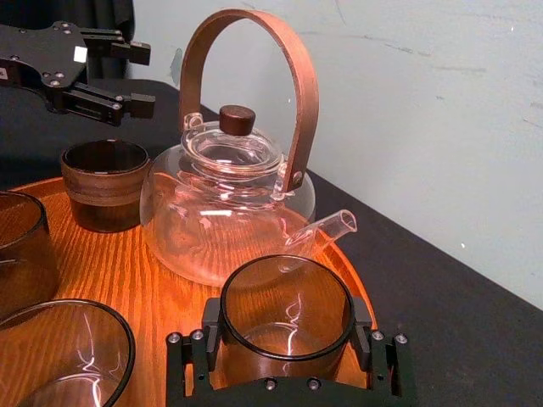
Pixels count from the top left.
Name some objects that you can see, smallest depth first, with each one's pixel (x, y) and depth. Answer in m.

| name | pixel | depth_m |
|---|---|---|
| glass teapot | [226, 197] | 0.235 |
| round wooden tray | [119, 270] | 0.258 |

